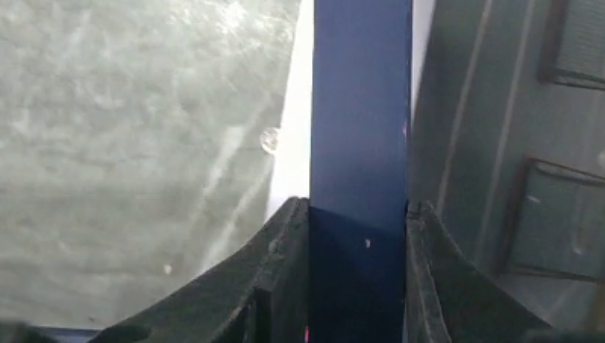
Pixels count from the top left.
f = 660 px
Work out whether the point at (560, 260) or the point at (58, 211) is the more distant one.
the point at (58, 211)
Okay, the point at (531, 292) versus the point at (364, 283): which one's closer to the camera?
the point at (364, 283)
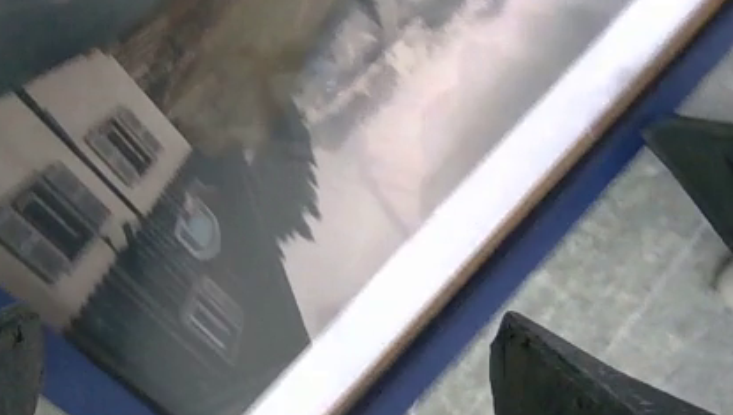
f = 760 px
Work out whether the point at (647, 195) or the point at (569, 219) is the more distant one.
the point at (647, 195)
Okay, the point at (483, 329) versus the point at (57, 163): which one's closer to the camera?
the point at (57, 163)
